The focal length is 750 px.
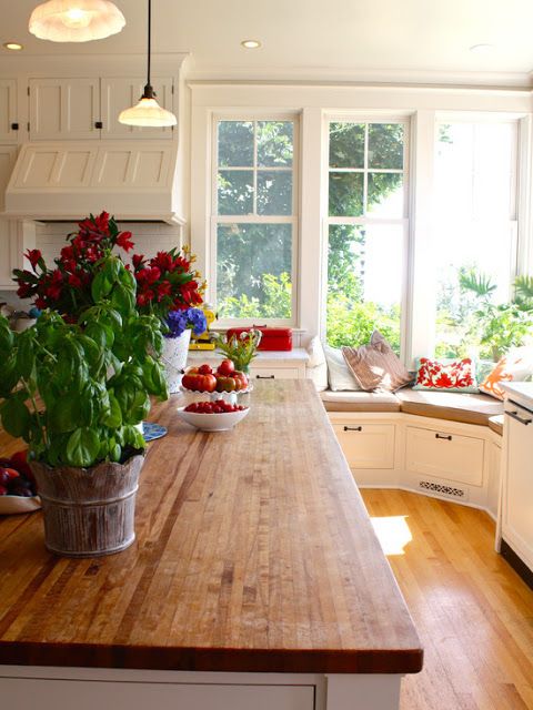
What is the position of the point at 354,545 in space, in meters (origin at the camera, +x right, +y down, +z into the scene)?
(0.16, 0.35, 1.38)

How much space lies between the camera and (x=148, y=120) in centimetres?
371

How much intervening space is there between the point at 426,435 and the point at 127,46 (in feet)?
10.9

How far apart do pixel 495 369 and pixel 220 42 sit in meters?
2.90

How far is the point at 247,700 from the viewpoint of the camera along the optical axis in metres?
1.05

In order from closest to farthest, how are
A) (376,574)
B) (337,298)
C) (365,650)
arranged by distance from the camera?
(365,650) → (376,574) → (337,298)

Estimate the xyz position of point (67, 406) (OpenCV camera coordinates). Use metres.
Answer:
(-0.30, 0.08, 1.13)

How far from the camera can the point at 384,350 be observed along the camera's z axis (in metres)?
5.60

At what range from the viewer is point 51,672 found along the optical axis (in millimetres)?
1036

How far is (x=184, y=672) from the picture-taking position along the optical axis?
1.03 metres

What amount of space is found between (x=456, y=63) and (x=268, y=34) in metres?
1.46

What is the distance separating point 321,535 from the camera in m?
1.43

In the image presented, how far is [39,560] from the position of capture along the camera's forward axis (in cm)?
128

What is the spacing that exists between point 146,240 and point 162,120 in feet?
6.36

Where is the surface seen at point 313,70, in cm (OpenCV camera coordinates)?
(35, -209, 554)

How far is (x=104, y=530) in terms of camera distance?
1.29 m

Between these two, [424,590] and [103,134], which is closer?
[424,590]

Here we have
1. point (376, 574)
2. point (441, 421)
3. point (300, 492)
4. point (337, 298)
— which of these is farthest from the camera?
point (337, 298)

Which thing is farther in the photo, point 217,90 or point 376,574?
point 217,90

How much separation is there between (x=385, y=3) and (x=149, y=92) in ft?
5.02

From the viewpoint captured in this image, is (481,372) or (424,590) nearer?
(424,590)

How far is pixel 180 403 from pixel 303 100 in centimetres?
352

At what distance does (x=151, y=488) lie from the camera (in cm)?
172
